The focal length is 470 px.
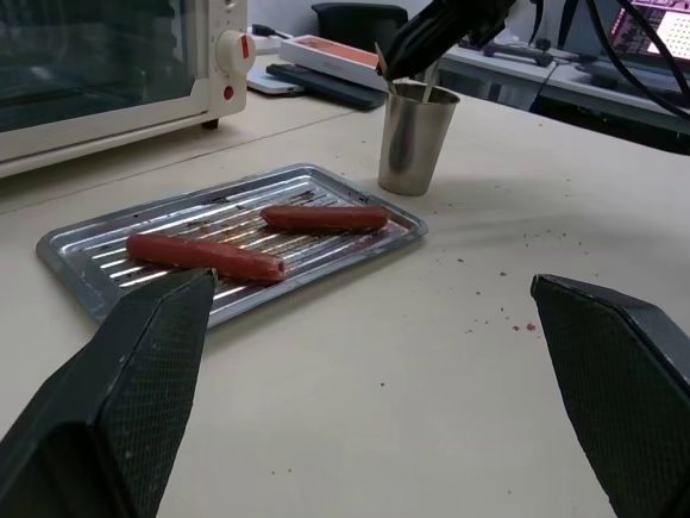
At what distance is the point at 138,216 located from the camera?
310 mm

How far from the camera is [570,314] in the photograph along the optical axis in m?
0.088

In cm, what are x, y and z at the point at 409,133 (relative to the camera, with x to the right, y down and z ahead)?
(5.3, -10.4, 38.9)

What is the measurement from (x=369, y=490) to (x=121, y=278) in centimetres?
17.3

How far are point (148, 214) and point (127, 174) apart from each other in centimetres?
9.2

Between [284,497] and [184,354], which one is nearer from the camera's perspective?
[184,354]

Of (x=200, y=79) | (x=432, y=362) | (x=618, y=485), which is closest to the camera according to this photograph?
(x=618, y=485)

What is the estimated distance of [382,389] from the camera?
21.7cm

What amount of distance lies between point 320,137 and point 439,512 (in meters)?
0.424

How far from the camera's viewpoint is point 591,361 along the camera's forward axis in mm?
80

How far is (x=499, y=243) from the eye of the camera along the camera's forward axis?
13.98 inches

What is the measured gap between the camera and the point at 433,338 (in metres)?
0.252

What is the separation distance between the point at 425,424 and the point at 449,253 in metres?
0.155

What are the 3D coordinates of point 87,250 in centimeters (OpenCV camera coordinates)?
(-15.3, -0.5, 27.5)

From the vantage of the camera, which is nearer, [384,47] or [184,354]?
[184,354]

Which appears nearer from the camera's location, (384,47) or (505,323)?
(505,323)

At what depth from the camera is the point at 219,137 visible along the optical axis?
1.570 feet

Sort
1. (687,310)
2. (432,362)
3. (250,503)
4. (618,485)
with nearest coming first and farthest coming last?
1. (618,485)
2. (250,503)
3. (432,362)
4. (687,310)

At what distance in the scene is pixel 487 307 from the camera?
0.929 feet

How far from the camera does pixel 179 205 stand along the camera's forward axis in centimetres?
33.1

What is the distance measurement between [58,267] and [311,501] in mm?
193

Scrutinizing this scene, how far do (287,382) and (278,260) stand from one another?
78mm

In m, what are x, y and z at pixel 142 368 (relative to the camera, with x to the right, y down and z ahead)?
(-0.029, 0.015, 0.066)
